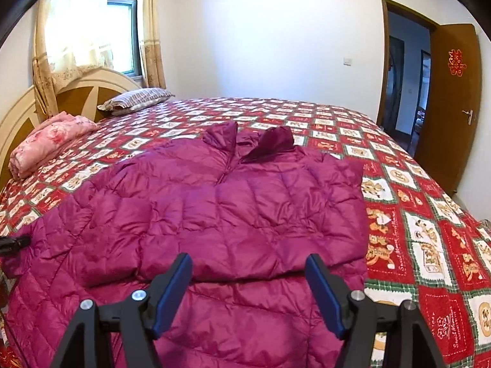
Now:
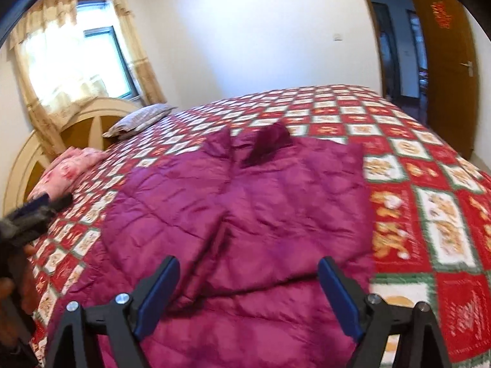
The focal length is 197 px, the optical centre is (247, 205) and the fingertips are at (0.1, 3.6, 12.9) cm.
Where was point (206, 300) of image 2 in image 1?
[201, 285]
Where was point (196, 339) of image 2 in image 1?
[188, 325]
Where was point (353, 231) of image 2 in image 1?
[351, 237]
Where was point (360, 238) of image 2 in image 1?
[357, 244]
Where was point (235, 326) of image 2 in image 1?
[233, 315]
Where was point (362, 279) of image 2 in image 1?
[357, 281]
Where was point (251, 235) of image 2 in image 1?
[252, 227]
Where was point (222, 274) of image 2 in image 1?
[220, 261]
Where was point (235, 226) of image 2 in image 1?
[235, 216]
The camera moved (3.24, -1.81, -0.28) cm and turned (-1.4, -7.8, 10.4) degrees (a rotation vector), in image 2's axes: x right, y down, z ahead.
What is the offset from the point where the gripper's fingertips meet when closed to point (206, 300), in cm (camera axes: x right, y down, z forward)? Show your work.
In image 1: (201, 285)
Lens distortion: noticeable, but triangulation still works here
Without the rotation = (201, 285) rotated by (1.4, 7.8, -10.4) degrees = (243, 283)
Disparity in x = 243 − 206 = 37 px
Pixels from centre = 243 − 247 = -4 px
Depth = (focal length × move right − pixels from centre × move ahead) ÷ disparity = (197 × 3.24 − (-4) × (-0.28)) ÷ 37 = (638.28 − 1.12) ÷ 37 = 637.16 ÷ 37 = 17.2 cm
Right of the camera ≈ -3.9 cm
Down from the camera ≈ 9.3 cm
From the fingertips = (right, down, depth) − fingertips = (-3.9, 9.3, 17.2) − (0.1, 3.6, 12.9) = (-4.0, 5.7, 4.3) cm
Between the fingers? no
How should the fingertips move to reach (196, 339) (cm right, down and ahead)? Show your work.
In image 1: (188, 325)
Lens distortion: too large to triangulate
Depth ≈ 13.5 cm
Right of the camera ≈ -4.3 cm
Down from the camera ≈ 11.4 cm
From the fingertips = (right, down, depth) − fingertips = (-4.3, 11.4, 13.5) − (0.1, 3.6, 12.9) = (-4.4, 7.8, 0.6) cm
Between the fingers? no
